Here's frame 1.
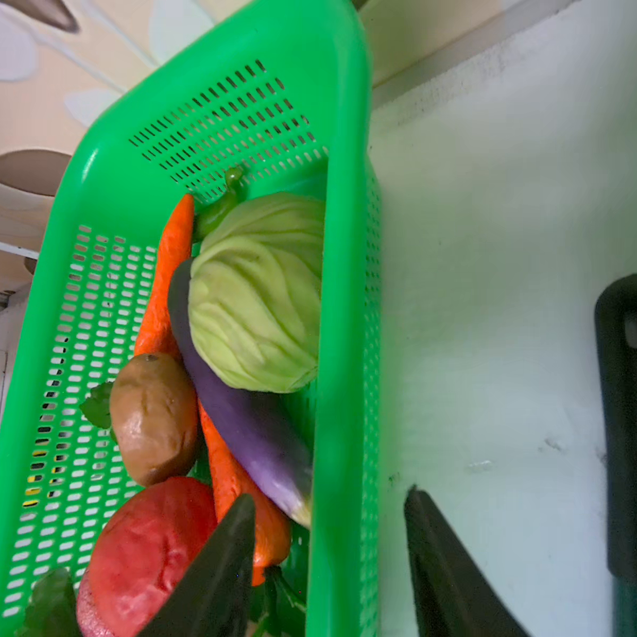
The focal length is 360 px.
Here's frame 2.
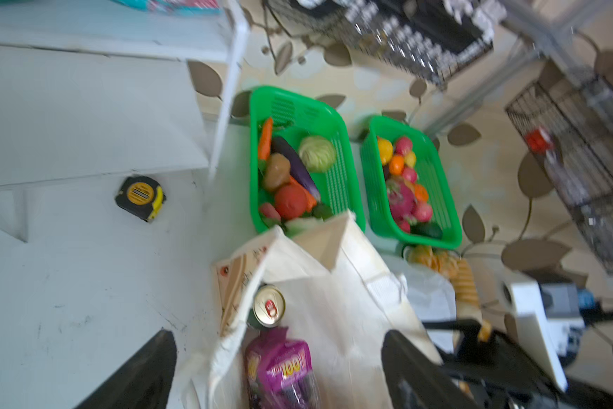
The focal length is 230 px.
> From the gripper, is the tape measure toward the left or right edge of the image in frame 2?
Left
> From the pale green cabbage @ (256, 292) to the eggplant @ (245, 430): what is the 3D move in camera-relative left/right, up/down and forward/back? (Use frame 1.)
Left by 1.0 cm, down by 6.2 cm and forward by 2.5 cm
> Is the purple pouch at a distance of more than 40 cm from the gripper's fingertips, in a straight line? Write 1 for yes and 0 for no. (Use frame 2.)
0
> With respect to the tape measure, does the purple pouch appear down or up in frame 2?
Down
